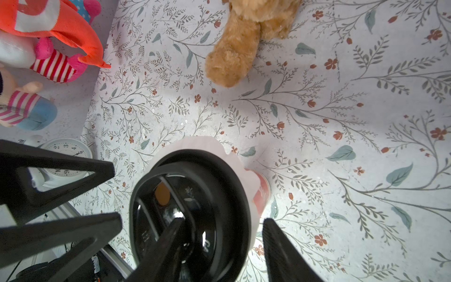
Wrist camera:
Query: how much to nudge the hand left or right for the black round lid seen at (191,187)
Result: left 21 mm
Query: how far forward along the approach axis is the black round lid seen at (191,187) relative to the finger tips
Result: about 15 mm
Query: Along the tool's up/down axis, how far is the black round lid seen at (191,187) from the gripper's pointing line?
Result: up 16 mm
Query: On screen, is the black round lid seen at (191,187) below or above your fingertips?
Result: above
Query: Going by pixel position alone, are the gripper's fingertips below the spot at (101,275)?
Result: no
